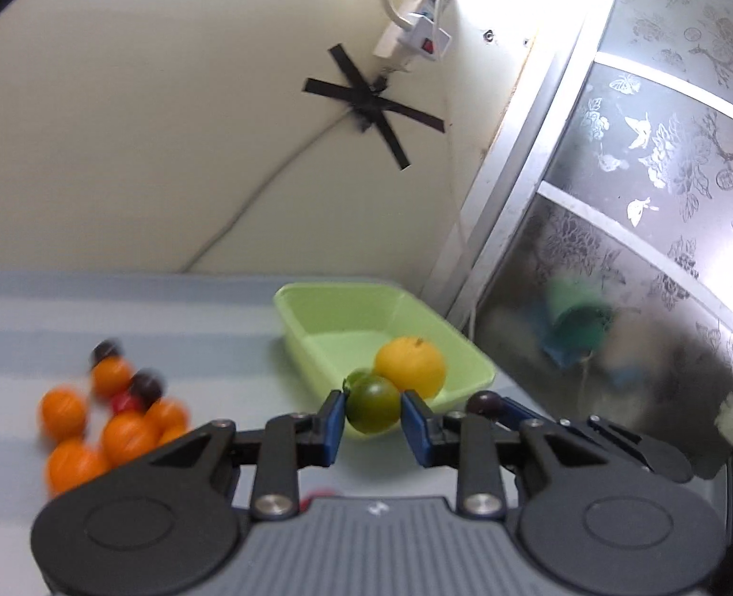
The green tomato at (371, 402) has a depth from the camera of 13.8 cm.
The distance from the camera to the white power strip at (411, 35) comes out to 30.5 cm.
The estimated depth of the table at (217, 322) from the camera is 33.2 cm.
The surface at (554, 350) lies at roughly 50.8 cm from the camera.
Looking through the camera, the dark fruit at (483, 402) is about 19.5 cm away.
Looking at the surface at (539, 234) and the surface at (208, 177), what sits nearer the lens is the surface at (208, 177).
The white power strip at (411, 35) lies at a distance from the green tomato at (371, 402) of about 37.0 cm.
